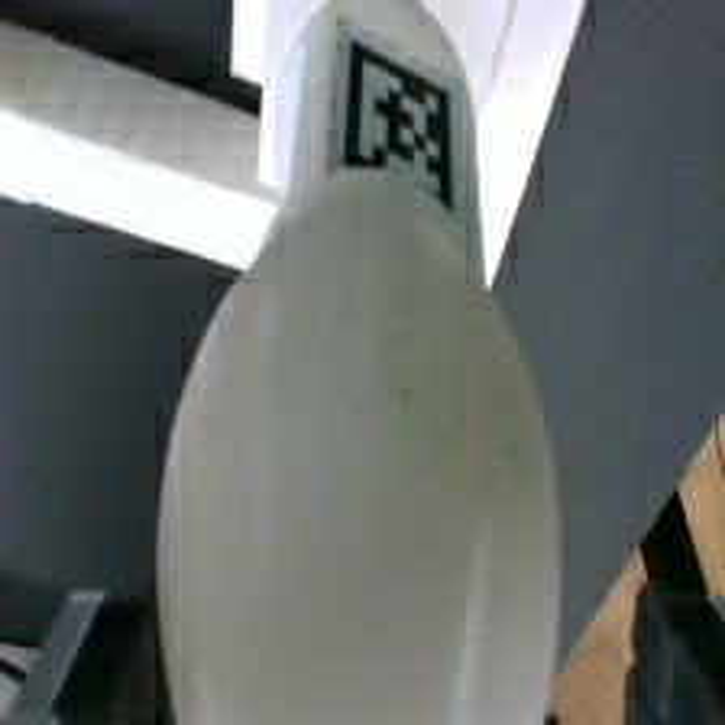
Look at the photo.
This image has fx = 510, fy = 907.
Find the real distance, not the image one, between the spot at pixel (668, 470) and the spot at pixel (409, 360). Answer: About 29.3 centimeters, straight-line.
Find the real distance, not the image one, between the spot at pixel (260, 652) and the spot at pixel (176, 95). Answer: About 16.4 centimeters, straight-line.
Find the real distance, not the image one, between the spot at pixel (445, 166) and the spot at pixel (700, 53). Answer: About 15.6 centimeters, straight-line.
